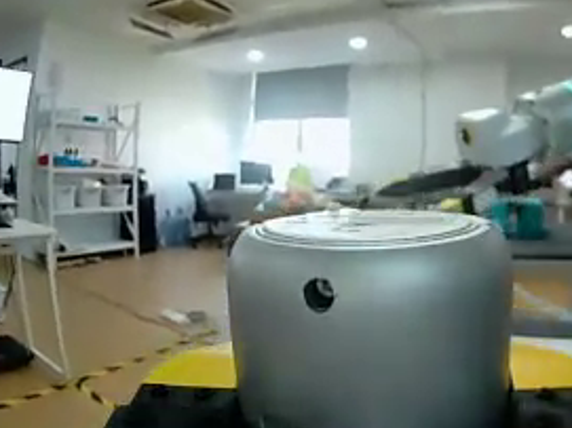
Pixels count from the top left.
Distance between pixel (184, 20) and the probe near (368, 370) please -> 4.90 meters
need distance pixel (554, 226) to pixel (393, 89) -> 3.15 meters
whats closer to the camera pixel (184, 20) or the probe near (368, 370) -> the probe near (368, 370)
Compute the norm of the vector from pixel (277, 62) to pixel (68, 237). -> 3.21 meters
Can you estimate how far pixel (30, 138) is from pixel (321, 353)? -> 5.04 meters
Which of the two, pixel (554, 226) or pixel (393, 89), is further from the camera? -> pixel (393, 89)
